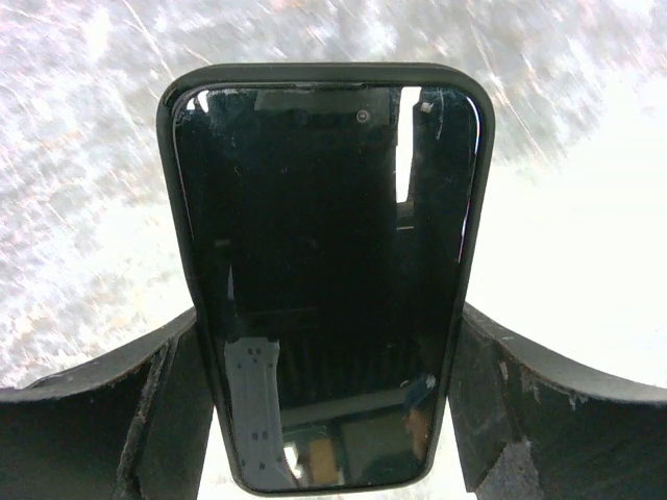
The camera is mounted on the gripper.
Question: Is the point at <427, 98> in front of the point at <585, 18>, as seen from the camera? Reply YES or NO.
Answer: YES

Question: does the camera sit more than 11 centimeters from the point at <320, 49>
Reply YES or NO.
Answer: YES

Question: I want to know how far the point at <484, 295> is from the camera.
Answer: 23 centimeters

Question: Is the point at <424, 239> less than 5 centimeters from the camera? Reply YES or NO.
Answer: NO

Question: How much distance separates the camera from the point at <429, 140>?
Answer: 10 centimeters

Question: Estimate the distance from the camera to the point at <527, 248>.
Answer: 22 centimeters

